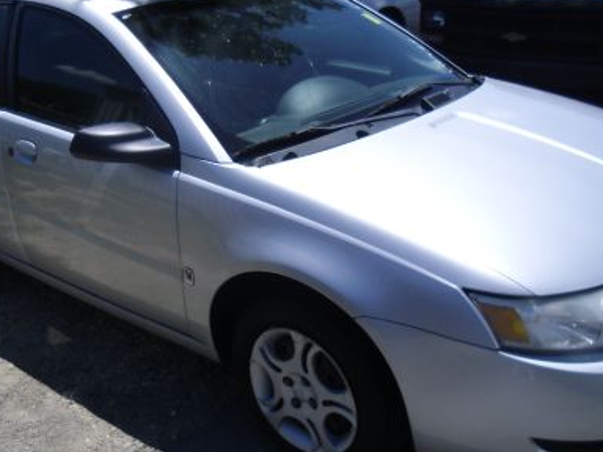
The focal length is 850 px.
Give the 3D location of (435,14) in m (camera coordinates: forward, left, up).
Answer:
(6.92, -1.10, 1.73)

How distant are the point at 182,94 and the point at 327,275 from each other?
96 centimetres

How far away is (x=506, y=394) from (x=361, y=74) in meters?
1.69

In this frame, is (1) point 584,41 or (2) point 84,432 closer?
(2) point 84,432

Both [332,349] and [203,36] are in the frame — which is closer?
[332,349]

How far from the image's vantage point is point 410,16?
9.76m

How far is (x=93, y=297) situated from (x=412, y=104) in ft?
5.24

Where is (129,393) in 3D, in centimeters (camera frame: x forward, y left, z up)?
(363, 73, -71)

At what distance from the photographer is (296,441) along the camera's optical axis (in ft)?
9.96

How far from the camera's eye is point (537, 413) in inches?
95.1

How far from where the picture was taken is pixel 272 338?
116 inches

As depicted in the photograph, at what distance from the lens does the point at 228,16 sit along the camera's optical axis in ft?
11.9

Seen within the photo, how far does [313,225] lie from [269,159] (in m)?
0.38

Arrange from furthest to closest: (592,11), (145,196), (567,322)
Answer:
(592,11), (145,196), (567,322)

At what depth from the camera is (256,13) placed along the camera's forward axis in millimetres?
3732

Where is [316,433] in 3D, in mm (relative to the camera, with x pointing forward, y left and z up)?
(2974, -51, -720)

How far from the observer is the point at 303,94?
3367 millimetres

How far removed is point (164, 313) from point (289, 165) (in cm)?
85

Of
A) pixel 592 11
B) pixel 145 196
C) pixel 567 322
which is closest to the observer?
pixel 567 322

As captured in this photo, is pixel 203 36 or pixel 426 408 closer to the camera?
pixel 426 408

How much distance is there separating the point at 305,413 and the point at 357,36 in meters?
1.78

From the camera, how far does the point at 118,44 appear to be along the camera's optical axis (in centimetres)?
330

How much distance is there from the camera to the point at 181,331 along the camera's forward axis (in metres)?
3.31
